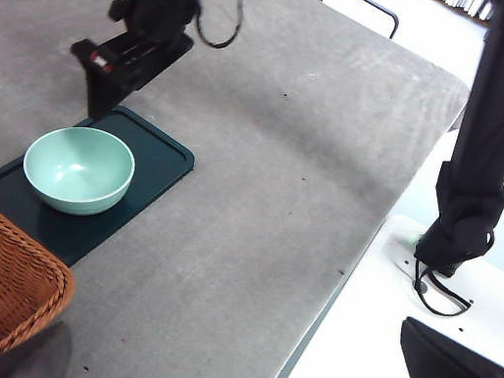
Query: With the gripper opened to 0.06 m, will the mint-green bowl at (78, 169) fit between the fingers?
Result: nope
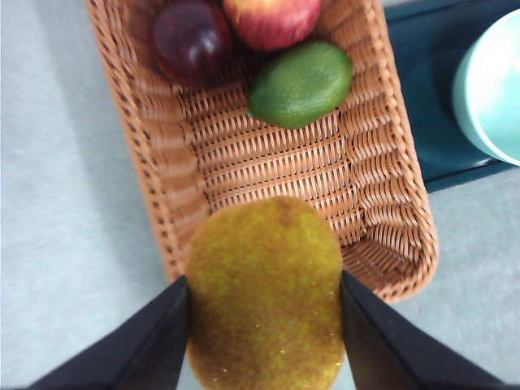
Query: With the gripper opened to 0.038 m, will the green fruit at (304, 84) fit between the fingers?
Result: nope
